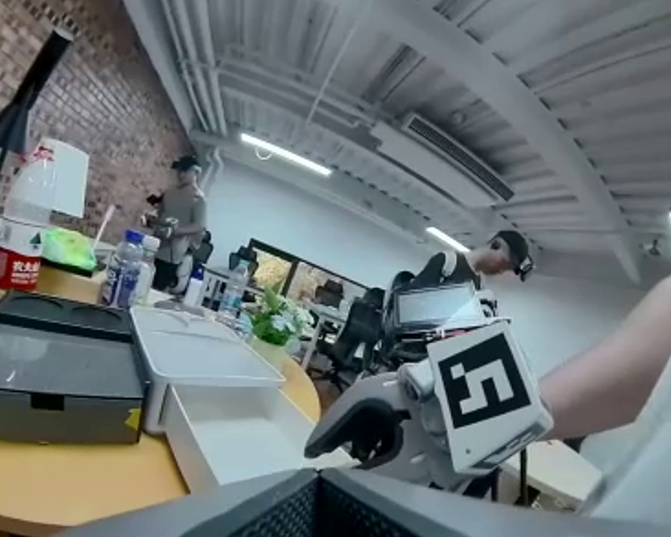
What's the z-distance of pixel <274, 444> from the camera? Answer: roughly 0.32 meters
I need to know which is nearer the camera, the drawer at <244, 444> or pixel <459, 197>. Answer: the drawer at <244, 444>
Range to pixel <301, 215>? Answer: roughly 4.24 meters
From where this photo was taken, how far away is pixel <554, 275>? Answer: roughly 3.58 meters
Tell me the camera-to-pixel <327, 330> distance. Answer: roughly 3.06 meters
